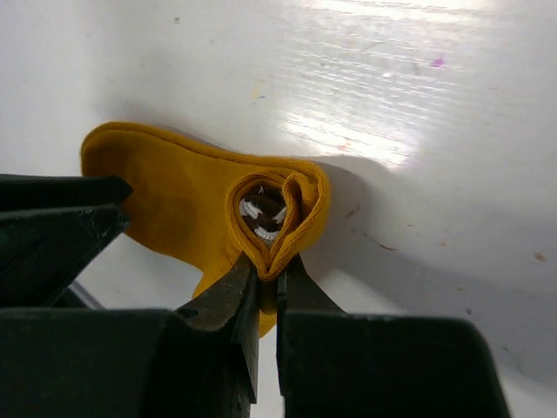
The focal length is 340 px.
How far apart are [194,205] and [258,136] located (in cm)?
5.8

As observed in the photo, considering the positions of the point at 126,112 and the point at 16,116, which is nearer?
the point at 126,112

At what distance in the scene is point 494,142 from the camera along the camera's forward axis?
10.1cm

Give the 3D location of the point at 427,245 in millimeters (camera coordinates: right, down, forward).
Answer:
(52, 14, 124)

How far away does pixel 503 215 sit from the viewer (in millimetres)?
106

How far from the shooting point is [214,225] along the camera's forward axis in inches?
7.14

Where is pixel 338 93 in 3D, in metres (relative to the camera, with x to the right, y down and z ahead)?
(0.019, -0.042, 0.126)

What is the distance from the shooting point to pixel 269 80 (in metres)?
0.14

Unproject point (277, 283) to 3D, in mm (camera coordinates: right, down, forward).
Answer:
(-3, 25, 111)

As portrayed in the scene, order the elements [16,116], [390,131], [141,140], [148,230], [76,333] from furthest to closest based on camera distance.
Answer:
[16,116]
[148,230]
[141,140]
[390,131]
[76,333]

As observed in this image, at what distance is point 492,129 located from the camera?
0.10 metres

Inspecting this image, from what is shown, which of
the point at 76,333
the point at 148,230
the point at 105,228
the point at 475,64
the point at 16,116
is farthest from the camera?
the point at 16,116

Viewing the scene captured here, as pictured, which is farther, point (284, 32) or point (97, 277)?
point (97, 277)

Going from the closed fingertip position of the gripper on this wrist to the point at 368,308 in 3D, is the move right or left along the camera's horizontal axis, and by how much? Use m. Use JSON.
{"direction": "right", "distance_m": 0.042}

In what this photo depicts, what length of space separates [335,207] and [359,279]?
0.03 metres

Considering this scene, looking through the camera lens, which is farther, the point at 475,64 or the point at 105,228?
the point at 105,228

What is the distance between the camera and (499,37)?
0.304 feet

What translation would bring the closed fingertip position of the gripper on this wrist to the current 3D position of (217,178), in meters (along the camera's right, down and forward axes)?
(-0.029, -0.033, 0.021)

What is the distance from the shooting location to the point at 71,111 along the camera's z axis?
25.8 cm

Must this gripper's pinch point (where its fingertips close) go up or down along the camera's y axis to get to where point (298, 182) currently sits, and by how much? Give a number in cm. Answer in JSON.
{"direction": "up", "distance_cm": 2.8}

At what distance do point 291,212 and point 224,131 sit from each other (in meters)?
0.06

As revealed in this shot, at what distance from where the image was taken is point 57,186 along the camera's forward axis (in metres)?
0.18

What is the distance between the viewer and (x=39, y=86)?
279 millimetres

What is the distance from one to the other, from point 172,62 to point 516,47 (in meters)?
0.15

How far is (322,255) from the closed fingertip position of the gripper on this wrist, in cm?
2.3

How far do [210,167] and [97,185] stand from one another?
73 mm

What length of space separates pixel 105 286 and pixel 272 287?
0.938 ft
